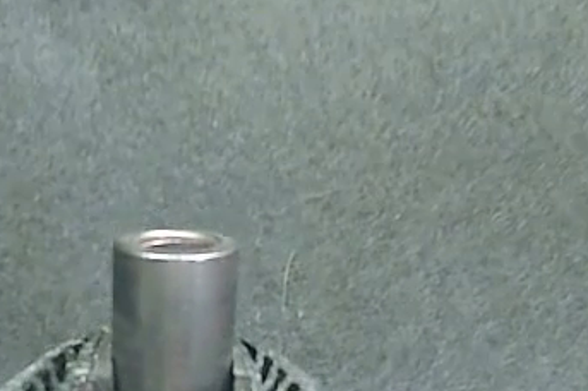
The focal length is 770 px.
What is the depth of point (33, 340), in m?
0.151
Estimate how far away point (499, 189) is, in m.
0.192
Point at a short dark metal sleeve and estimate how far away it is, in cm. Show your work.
Pixel: (175, 323)
Opposite edges: (112, 359), (231, 362)
Span in the image = √((231 - 112)² + (362 - 359)²) = 119 px
Real span ≈ 1.8 cm
Distance from the camera = focal length × real span / span in the image = 770 × 1.8 / 119 = 11.6 cm
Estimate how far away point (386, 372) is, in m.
0.171
